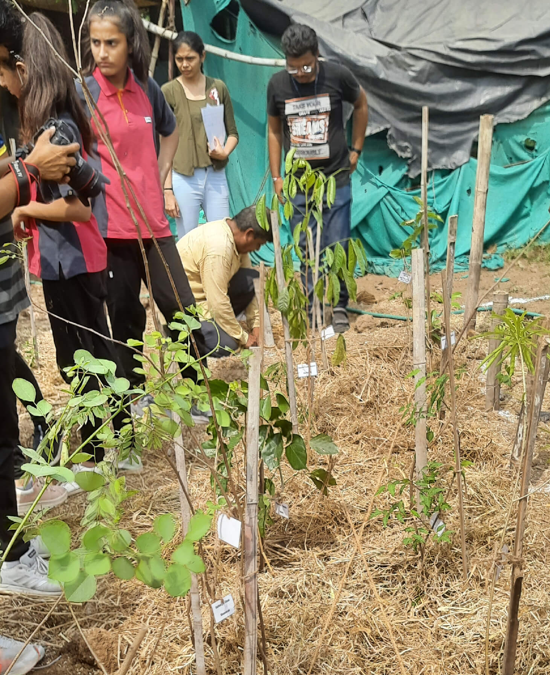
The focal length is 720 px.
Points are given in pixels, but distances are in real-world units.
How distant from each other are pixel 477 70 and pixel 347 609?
5407 millimetres

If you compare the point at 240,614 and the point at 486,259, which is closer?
the point at 240,614

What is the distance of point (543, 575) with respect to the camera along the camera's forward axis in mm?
2098

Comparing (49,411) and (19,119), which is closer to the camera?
(49,411)

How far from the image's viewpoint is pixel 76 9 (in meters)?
4.89

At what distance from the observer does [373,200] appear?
20.2 feet

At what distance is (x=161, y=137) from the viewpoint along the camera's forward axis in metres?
2.93

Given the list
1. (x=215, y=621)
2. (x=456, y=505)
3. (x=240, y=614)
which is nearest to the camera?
(x=215, y=621)

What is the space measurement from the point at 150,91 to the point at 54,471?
214 centimetres

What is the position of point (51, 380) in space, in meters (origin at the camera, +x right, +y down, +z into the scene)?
(-1.16, 0.22, 3.76)

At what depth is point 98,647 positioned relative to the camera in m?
1.85

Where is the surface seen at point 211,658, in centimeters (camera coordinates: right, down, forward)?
(-15, 76, 173)

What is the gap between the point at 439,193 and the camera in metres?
6.32

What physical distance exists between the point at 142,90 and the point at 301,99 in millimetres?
1645

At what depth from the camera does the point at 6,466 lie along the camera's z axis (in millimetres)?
1972

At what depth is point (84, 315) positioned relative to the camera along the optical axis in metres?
2.39

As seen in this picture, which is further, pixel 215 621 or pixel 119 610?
pixel 119 610

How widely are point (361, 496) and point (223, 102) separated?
2.73 meters

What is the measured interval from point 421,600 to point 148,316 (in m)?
3.06

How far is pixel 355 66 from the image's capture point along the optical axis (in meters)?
5.83

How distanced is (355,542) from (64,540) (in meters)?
1.16

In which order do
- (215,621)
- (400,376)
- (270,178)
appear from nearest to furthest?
1. (215,621)
2. (400,376)
3. (270,178)

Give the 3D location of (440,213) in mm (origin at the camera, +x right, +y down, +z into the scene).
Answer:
(1467, -1096, 6345)
